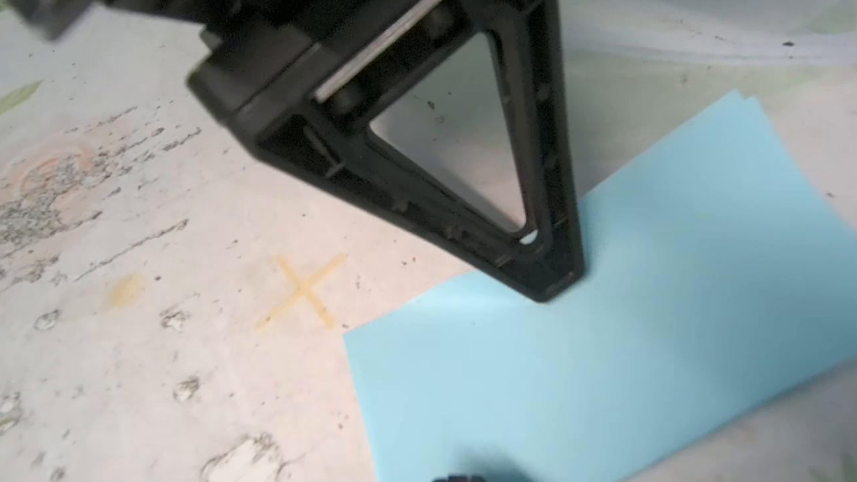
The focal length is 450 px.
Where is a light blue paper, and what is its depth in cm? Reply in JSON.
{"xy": [664, 310], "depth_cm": 11.4}
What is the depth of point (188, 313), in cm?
13.9
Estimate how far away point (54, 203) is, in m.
0.177
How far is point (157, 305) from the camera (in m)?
0.143
